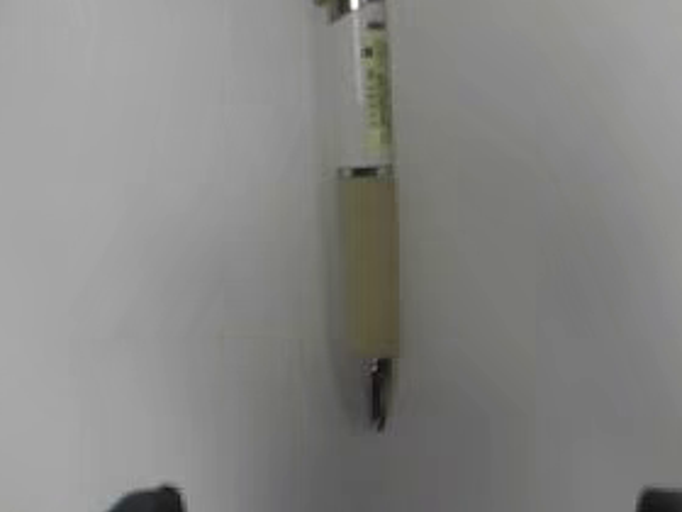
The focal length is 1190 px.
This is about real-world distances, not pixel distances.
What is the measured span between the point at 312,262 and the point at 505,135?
0.160 feet

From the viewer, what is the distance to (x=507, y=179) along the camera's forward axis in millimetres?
253

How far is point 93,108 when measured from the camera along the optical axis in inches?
9.72

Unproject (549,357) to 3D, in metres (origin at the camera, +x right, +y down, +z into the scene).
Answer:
(0.045, 0.022, 0.257)

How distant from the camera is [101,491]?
254 millimetres

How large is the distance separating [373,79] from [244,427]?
0.078 meters

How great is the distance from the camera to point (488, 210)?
25.4 cm

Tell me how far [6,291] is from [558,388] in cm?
11.8

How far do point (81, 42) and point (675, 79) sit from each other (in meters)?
0.124

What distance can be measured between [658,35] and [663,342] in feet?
0.216

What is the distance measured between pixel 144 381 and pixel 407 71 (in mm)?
85

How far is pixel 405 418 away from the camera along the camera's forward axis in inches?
10.10

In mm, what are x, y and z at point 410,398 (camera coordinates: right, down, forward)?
(15, 31, 256)

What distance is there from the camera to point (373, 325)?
0.247m

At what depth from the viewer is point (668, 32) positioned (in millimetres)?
253

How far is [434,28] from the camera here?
0.250 metres

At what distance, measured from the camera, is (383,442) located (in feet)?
0.842

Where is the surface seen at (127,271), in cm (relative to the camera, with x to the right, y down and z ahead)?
(-4.4, 0.3, 25.0)
